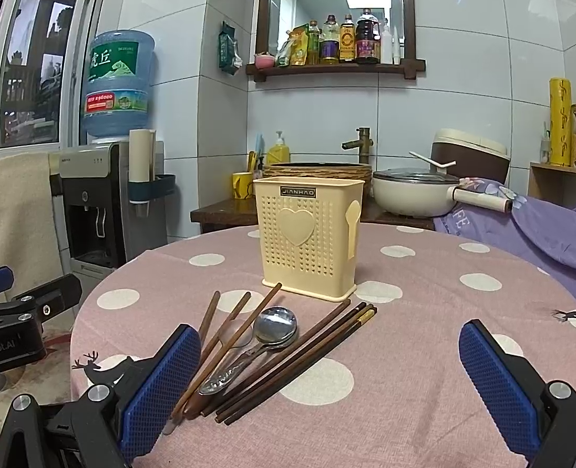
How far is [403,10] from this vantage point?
1.080 meters

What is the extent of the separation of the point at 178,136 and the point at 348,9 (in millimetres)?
935

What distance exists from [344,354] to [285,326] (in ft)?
0.225

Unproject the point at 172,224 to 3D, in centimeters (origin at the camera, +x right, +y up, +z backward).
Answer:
(-45.5, 3.7, -121.4)

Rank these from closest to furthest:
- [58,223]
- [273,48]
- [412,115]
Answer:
[58,223] → [412,115] → [273,48]

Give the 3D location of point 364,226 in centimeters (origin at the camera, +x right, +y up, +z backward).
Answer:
(20.0, 1.9, -83.3)

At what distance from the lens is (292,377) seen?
0.273 meters

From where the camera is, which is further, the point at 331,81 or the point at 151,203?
the point at 331,81

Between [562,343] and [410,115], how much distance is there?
46.11 inches

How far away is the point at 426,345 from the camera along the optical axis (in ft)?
1.000

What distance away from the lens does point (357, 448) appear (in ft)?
0.611

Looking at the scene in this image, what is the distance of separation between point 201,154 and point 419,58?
3.201 ft

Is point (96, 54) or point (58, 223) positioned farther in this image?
point (58, 223)

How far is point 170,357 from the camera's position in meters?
0.089

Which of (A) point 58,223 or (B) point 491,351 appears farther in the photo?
(A) point 58,223

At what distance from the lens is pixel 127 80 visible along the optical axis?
92.8 cm

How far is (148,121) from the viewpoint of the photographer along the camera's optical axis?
112.3cm

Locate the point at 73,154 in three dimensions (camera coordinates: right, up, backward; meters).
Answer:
(-0.769, 0.273, -0.933)

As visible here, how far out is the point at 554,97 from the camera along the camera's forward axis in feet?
2.801

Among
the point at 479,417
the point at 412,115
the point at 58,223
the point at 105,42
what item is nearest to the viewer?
the point at 479,417

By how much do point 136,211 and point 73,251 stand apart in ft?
1.193

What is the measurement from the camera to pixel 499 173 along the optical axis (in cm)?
96.1

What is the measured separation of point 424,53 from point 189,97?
973 millimetres
